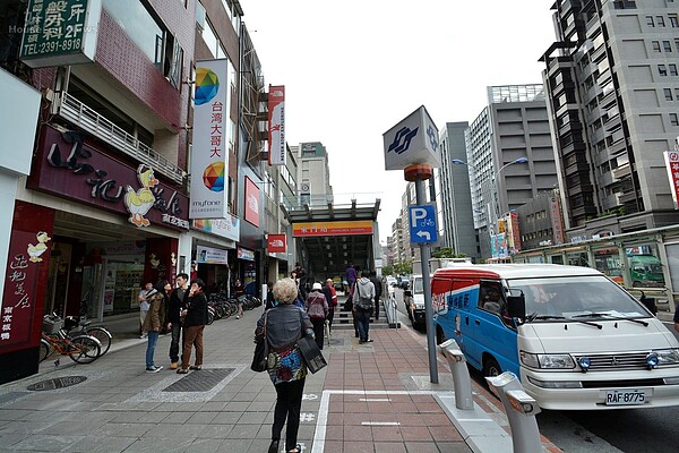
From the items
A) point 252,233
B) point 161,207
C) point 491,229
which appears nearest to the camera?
point 161,207

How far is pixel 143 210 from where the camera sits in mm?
8992

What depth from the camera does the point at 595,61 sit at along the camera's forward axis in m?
35.0

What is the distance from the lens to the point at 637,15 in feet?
107

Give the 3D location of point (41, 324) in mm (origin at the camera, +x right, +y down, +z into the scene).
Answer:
(-5910, 1940, 6270)

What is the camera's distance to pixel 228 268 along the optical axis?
1834 centimetres

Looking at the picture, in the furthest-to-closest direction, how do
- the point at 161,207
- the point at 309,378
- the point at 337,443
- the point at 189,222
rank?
the point at 189,222 → the point at 161,207 → the point at 309,378 → the point at 337,443

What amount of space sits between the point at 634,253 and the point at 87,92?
18826 millimetres

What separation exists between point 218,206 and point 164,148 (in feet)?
10.2

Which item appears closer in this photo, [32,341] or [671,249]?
[32,341]

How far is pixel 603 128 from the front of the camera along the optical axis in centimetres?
3434

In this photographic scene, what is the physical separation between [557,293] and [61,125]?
1024 cm

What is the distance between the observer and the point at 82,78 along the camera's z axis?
857 centimetres

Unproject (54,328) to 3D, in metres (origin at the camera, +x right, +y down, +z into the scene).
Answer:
(-6.35, 2.29, 7.06)

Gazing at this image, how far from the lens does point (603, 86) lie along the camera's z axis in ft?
112

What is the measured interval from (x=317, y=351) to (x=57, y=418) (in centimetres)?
407

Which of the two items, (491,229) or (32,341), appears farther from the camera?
(491,229)

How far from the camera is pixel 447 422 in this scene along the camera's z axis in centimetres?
392

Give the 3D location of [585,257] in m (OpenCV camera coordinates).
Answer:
(10.89, 1.38, 13.99)

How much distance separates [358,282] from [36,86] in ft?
27.6

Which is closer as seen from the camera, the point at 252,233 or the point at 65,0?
the point at 65,0

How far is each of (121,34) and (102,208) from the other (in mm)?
5093

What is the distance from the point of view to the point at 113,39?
8570 millimetres
